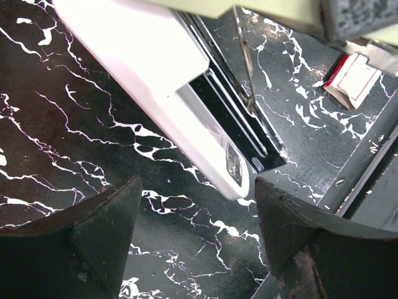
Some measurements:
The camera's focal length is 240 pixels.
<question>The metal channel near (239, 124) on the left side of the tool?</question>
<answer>no</answer>
